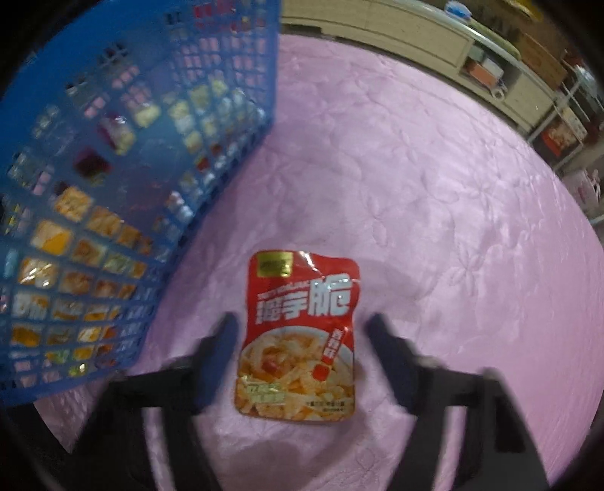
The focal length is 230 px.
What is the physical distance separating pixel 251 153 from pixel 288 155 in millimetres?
23

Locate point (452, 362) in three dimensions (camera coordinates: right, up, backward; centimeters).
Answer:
(8.2, -5.8, -9.7)

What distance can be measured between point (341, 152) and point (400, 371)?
0.401ft

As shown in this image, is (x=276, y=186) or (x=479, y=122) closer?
(x=276, y=186)

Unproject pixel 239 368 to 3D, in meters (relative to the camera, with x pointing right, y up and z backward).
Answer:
(-0.029, -0.052, -0.096)

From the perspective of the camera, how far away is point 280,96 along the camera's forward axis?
147mm

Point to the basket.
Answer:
[94, 113]

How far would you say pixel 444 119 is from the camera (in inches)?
5.74

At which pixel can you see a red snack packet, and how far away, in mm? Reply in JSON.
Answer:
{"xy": [298, 336], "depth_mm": 98}

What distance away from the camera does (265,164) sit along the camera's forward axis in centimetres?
12.8

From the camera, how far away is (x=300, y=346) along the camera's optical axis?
9.7 cm

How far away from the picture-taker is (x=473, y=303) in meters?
0.106

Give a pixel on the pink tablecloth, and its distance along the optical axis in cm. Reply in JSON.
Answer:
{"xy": [434, 189], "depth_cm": 12.5}

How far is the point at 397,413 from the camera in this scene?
0.091 m

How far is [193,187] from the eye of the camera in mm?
105

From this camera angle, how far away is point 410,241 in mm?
115

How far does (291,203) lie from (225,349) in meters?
0.080

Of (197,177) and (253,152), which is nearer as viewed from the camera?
(197,177)

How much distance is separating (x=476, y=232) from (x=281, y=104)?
162mm
